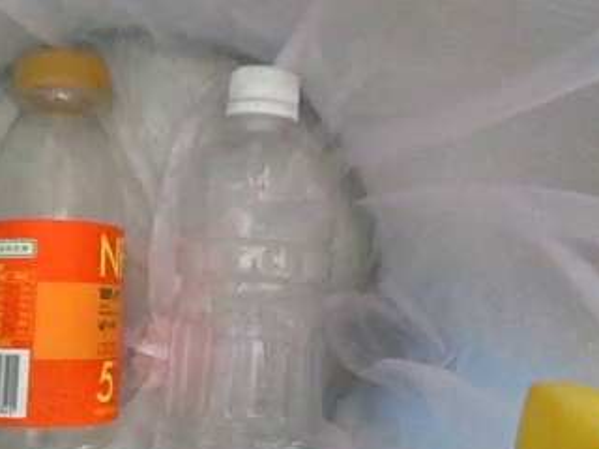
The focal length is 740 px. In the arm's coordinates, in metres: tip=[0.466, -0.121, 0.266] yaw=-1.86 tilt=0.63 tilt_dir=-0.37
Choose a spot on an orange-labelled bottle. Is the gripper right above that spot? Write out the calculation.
Orange-labelled bottle: at (49, 298)
Going straight down, the gripper lands at: (191, 327)
Offset right in the image: about -0.053 m
Offset up in the image: about 0.013 m
Image right, in the arm's axes = (cos(yaw), sin(yaw)) = (cos(-1.86), sin(-1.86)) = (-0.285, -0.958)
Image up, in the arm's axes = (-sin(yaw), cos(yaw)) = (0.958, -0.285)
Move = offset right * image right + offset up * image up = -0.053 * (-0.285, -0.958) + 0.013 * (0.958, -0.285) = (0.028, 0.047) m
New position = tip + move = (0.466, -0.121) + (0.028, 0.047) = (0.494, -0.074) m
Length of the move = sqrt(0.028^2 + 0.047^2) = 0.055 m
Lined up (within 0.02 m)? 0.055 >= 0.02, so no
